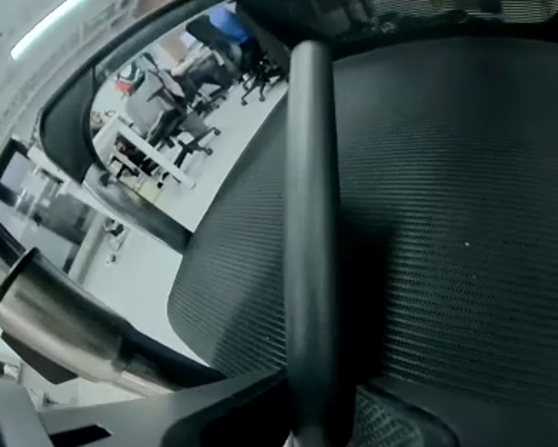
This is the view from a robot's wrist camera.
- Could you tell me how far apart pixel (171,164) and pixel (210,162) really are?
- 0.39 m
- Say the depth of pixel (171,164).
- 1.65 m
- Camera-to-pixel (157,170) range?
- 2.86 m
